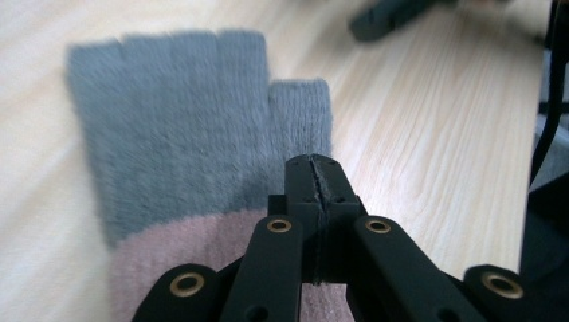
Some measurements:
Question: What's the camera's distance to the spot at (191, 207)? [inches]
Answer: approximately 5.3 in

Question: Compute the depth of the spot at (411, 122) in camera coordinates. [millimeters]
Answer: approximately 184 mm

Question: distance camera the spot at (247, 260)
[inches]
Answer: approximately 2.4 in

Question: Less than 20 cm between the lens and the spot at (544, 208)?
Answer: no

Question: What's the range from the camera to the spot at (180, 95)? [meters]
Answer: approximately 0.150 m

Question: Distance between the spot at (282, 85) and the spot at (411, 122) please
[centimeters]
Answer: approximately 8.6 cm

